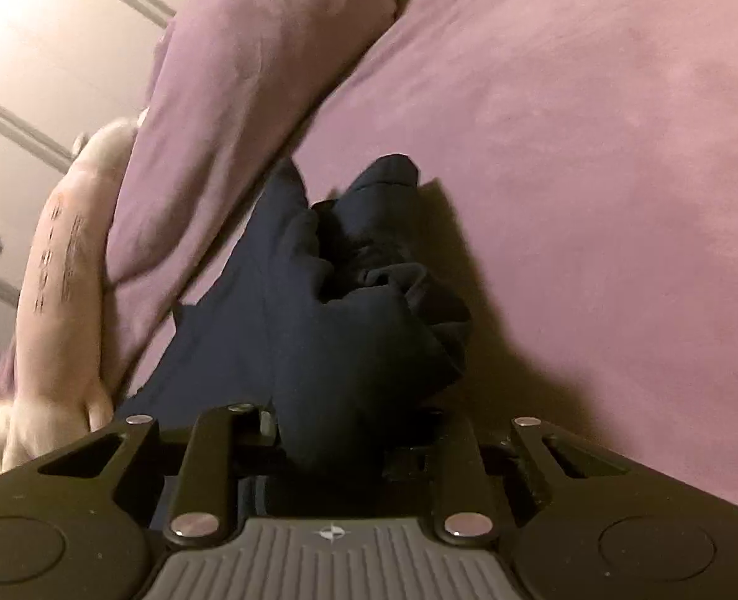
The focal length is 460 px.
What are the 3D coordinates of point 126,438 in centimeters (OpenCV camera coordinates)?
(-4.6, 2.7, 7.7)

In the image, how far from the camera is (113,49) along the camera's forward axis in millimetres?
1571

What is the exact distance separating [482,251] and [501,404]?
87 mm

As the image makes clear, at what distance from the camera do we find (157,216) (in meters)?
0.539

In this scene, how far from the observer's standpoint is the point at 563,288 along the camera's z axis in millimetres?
197

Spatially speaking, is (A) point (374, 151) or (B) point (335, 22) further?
(B) point (335, 22)

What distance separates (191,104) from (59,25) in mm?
1718

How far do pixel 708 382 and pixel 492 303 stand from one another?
0.374ft

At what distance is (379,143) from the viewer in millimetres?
375

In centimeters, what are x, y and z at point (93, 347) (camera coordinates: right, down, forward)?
(-40.7, 7.5, 60.1)

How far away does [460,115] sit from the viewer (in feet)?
1.022

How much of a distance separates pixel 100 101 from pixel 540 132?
2062mm

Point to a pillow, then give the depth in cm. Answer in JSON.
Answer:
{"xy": [250, 63], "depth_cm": 46.1}

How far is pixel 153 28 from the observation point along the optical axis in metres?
1.592

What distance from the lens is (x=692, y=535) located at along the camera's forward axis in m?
0.046

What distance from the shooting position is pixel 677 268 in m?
0.158

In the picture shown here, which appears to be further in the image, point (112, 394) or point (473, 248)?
point (112, 394)

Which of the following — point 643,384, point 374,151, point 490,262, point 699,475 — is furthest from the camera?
point 374,151
